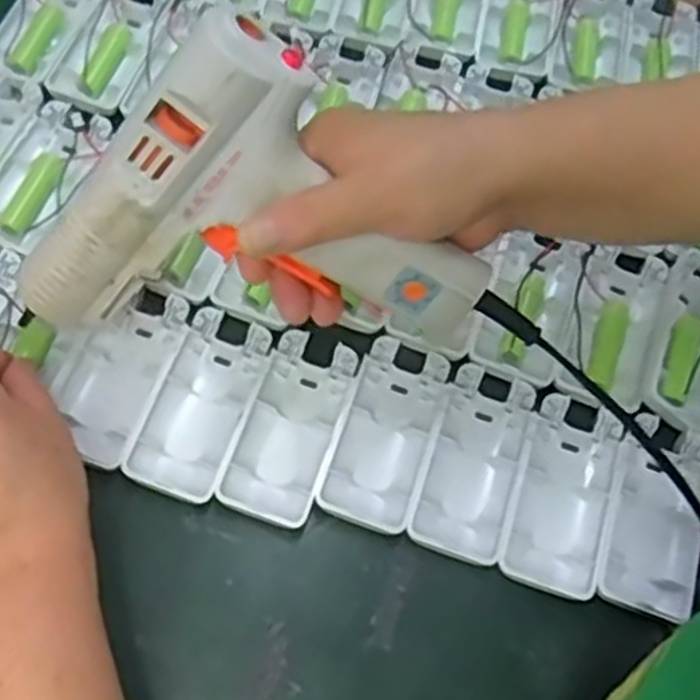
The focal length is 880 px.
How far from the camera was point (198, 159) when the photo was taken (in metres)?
0.351

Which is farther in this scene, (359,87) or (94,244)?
(359,87)

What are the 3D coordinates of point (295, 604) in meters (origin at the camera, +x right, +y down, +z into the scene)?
(-0.026, 0.118, 0.411)

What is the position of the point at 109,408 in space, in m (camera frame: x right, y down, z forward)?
(-0.120, 0.029, 0.435)

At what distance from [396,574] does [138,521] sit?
0.125 metres

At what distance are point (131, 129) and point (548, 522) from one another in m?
0.268

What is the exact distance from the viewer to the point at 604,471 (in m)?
0.436

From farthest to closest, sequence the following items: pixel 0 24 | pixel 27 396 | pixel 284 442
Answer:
pixel 0 24, pixel 284 442, pixel 27 396

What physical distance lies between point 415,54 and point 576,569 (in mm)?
318

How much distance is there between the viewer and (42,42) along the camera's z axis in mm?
516

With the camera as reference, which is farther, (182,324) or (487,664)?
(182,324)

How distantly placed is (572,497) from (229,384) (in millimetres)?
181

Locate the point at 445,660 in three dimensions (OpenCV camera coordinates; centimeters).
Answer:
(4.3, 14.1, 40.7)

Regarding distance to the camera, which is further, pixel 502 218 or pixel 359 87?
pixel 359 87

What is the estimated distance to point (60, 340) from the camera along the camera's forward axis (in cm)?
44.8

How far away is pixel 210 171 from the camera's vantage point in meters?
0.356

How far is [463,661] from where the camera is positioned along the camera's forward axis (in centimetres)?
40.7

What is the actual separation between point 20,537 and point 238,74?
19.5 cm

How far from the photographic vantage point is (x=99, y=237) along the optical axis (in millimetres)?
371

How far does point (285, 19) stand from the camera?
54.1cm

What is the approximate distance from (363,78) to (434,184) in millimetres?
212

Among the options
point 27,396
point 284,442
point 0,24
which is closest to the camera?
point 27,396

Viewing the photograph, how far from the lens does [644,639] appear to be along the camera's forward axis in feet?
1.367
